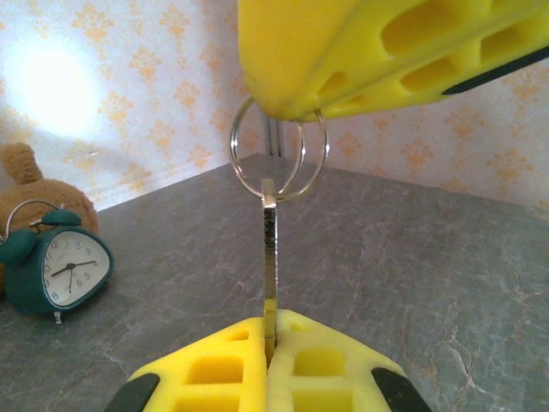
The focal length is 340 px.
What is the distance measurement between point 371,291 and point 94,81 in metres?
0.506

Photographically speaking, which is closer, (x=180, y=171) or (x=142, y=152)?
(x=142, y=152)

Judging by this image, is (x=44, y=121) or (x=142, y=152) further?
(x=142, y=152)

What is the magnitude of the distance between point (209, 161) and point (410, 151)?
1.311 ft

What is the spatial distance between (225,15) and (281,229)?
468mm

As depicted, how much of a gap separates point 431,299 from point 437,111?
358 millimetres

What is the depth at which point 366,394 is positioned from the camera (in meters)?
0.053

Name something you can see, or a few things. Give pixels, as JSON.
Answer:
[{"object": "wire ring", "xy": [279, 159]}, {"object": "key", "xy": [270, 249]}]

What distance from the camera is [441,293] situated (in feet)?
1.062

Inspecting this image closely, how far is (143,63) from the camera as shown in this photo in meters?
0.573

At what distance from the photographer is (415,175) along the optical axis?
611 mm

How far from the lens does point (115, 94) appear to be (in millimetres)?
552

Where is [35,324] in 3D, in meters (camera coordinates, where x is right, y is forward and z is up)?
(-0.232, 0.330, -0.117)

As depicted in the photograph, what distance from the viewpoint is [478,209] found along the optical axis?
46.5 centimetres

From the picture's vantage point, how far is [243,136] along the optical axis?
77.6 cm

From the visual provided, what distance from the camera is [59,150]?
20.15 inches

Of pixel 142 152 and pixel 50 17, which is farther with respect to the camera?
pixel 142 152

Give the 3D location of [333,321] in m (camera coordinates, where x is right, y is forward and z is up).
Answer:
(0.057, 0.303, -0.103)
